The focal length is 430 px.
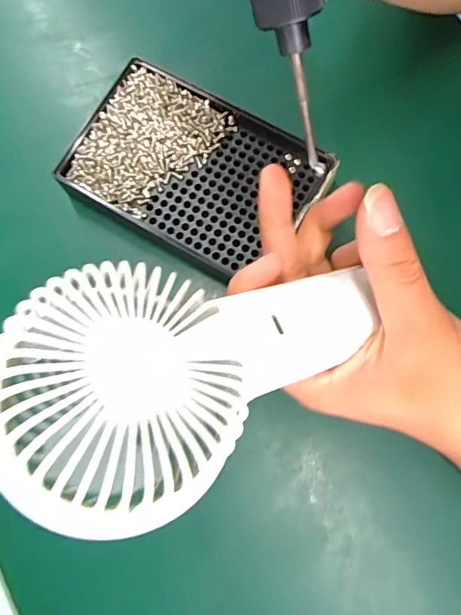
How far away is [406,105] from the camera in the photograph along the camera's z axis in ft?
0.864

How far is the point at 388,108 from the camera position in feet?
0.866

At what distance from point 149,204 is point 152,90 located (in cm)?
6.8

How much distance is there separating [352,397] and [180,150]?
0.167 meters

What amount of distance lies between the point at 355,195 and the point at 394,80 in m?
0.128

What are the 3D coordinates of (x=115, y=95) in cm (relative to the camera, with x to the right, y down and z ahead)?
(-6.8, -12.5, 25.4)

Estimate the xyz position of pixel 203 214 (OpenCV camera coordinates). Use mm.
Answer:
(-16, -53, 248)

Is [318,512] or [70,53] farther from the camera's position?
[70,53]

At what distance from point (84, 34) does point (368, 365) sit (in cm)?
27.9

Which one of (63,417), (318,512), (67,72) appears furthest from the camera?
(67,72)

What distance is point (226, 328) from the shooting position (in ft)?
0.491

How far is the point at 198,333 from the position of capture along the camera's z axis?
144 millimetres

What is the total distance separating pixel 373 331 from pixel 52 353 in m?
0.125

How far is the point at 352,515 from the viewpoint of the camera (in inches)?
9.00

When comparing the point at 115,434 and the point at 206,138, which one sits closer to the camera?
the point at 115,434

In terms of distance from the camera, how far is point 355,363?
0.180 metres

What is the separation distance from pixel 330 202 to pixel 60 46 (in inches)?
8.77

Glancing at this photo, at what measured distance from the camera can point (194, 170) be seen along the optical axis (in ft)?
0.828

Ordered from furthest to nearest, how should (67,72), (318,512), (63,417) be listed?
1. (67,72)
2. (318,512)
3. (63,417)

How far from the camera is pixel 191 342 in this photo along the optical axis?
142 millimetres

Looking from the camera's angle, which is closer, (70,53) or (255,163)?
(255,163)

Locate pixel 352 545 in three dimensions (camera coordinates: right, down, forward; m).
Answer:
(0.064, 0.124, 0.225)

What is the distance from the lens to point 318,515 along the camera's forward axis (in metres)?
0.231
